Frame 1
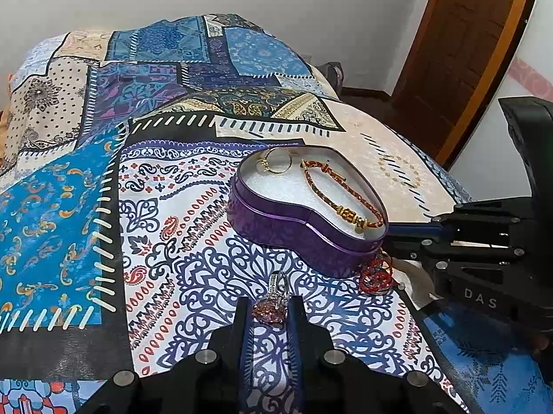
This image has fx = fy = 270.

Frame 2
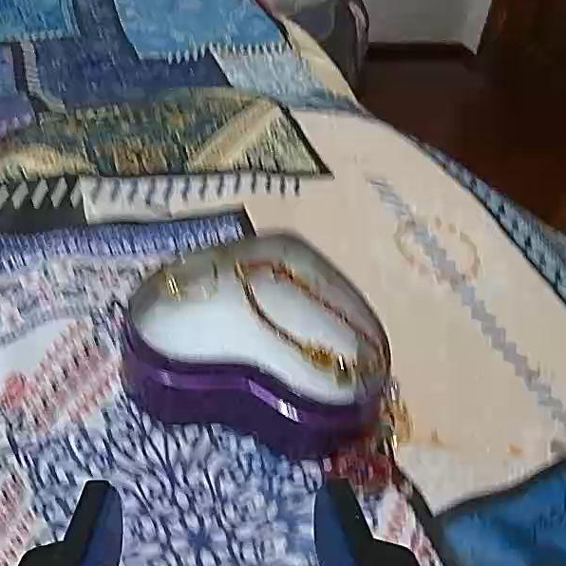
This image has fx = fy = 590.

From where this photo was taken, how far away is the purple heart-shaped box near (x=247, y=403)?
approx. 20.6 cm
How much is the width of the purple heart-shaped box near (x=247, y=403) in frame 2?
approx. 10.2 cm
